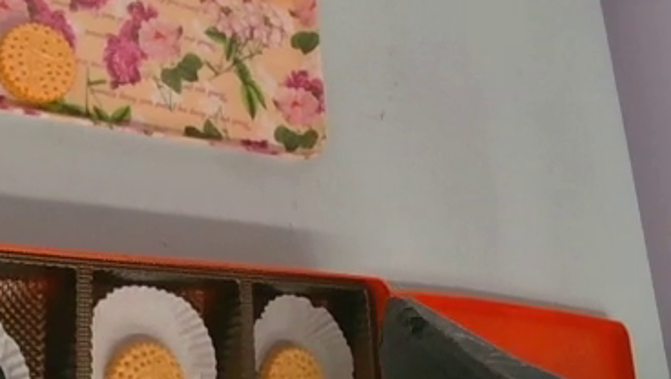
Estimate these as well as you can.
Of the pair the floral tray seen at (208, 37) and point (511, 276), the one farther out is point (511, 276).
Between point (24, 33) and point (168, 152), the nearer to the camera turns out to be point (24, 33).
Depth-wise, of point (256, 163) and point (551, 312), the nearer is point (256, 163).
